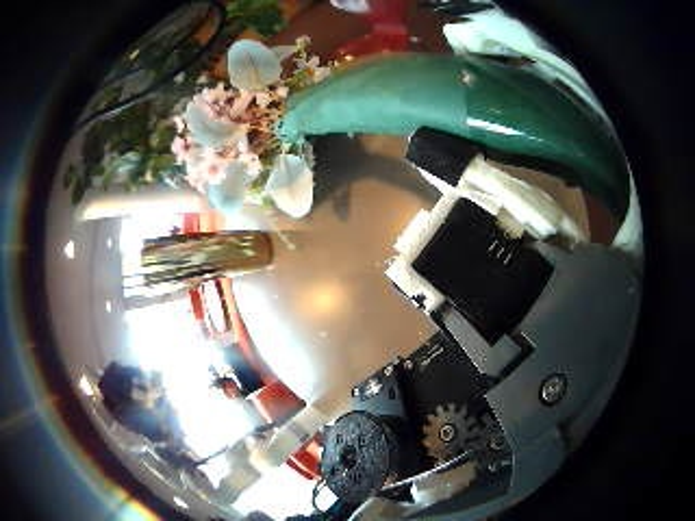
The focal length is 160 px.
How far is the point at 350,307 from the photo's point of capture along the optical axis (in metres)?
0.266

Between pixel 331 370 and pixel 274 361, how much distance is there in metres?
0.257

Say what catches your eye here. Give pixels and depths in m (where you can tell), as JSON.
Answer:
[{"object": "bouquet", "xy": [239, 131]}, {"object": "vase", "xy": [207, 255], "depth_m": 0.253}]

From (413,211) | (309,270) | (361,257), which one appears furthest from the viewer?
(309,270)

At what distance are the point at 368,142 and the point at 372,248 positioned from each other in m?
0.162

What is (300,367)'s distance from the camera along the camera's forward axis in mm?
374

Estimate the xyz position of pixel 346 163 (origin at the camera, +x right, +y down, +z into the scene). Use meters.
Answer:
(0.006, -0.147, 0.240)

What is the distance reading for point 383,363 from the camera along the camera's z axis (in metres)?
0.239

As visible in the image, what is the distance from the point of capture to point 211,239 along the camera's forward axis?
26.5cm

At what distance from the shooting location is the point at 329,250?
0.280 m

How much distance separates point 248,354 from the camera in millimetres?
901

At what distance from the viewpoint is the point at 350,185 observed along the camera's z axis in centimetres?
24.1

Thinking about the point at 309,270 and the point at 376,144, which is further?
the point at 309,270

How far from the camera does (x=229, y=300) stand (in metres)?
0.926

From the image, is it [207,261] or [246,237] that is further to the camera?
[246,237]

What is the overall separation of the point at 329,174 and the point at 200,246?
10.53 inches

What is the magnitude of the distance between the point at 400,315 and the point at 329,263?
0.143 meters

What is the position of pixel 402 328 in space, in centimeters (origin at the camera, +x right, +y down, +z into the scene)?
(8.8, 10.5, 21.8)
